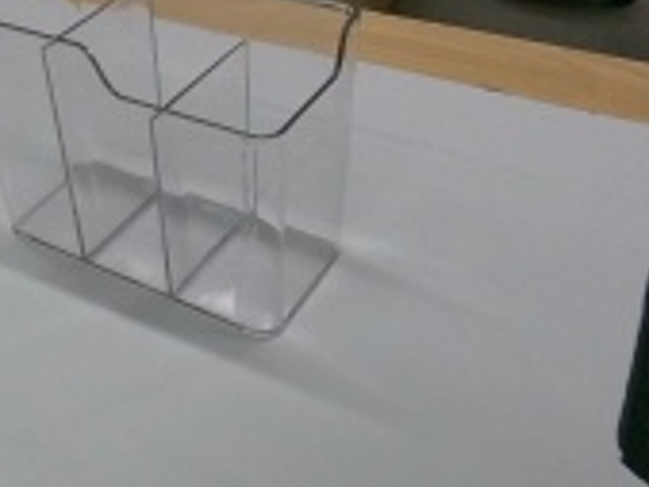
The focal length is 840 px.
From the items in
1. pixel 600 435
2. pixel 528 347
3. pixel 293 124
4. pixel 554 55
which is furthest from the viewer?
pixel 554 55

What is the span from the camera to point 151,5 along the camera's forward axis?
0.297 m

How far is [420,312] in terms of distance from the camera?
0.306 meters

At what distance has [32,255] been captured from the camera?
0.318m

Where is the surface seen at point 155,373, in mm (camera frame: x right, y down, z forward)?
(-57, 44, 276)

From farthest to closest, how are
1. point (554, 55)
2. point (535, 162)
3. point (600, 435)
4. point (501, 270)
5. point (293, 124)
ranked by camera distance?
point (554, 55), point (535, 162), point (501, 270), point (600, 435), point (293, 124)

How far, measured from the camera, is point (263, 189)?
24.9 cm

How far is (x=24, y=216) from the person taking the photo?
31.7cm

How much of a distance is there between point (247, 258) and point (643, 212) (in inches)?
6.72

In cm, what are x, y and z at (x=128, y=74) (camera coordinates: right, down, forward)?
(-7.4, -6.4, 30.6)

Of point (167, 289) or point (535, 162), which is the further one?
point (535, 162)

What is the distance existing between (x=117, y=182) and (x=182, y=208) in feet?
0.087

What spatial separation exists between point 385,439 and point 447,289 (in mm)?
72

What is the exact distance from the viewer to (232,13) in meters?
0.286

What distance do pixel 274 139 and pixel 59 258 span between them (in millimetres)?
127

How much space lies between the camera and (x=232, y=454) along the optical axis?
25.5cm

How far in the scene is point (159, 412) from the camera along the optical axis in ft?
0.867

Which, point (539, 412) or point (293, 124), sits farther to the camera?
point (539, 412)

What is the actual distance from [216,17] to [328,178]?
0.227 feet

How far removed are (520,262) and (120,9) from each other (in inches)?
6.88

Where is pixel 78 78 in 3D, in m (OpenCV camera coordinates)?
(-0.077, -0.052, 0.253)

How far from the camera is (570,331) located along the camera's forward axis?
30.3cm
